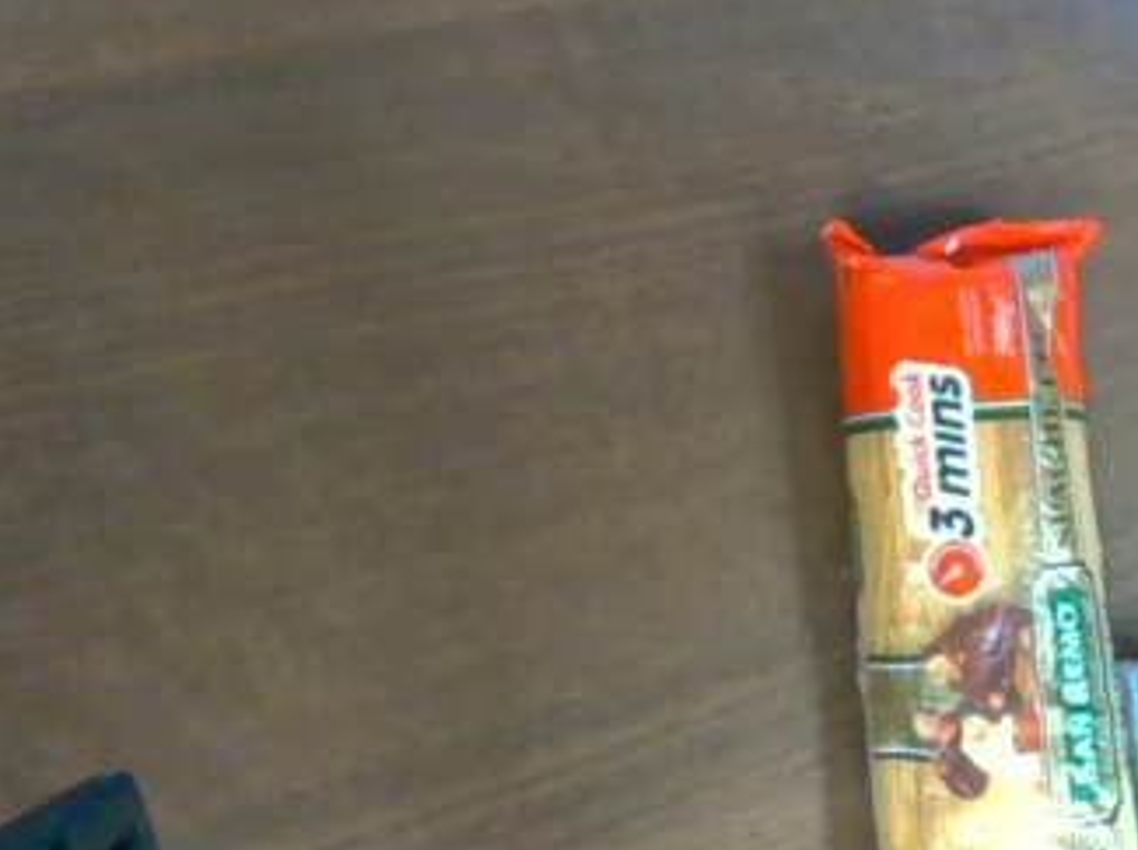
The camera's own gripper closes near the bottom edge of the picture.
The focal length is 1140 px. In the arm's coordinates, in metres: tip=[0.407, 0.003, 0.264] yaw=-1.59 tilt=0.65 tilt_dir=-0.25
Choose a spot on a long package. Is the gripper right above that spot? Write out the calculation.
Long package: at (989, 673)
Going straight down, the gripper lands at: (570, 683)
Gap right in the image ≈ 0.127 m
Gap up in the image ≈ 0.005 m
Image right, in the arm's axes = (cos(yaw), sin(yaw)) = (cos(-1.59), sin(-1.59)) = (-0.019, -1.000)
Image up, in the arm's axes = (-sin(yaw), cos(yaw)) = (1.000, -0.019)
Move = gap right × image right + gap up × image up = 0.127 × (-0.019, -1.000) + 0.005 × (1.000, -0.019) = (0.003, -0.127) m
Target = tip + move = (0.407, 0.003) + (0.003, -0.127) = (0.410, -0.124) m
Distance to move = √(0.003² + (-0.127)²) = 0.127 m
Lined up (within 0.02 m)? 0.127 ≥ 0.02, so no
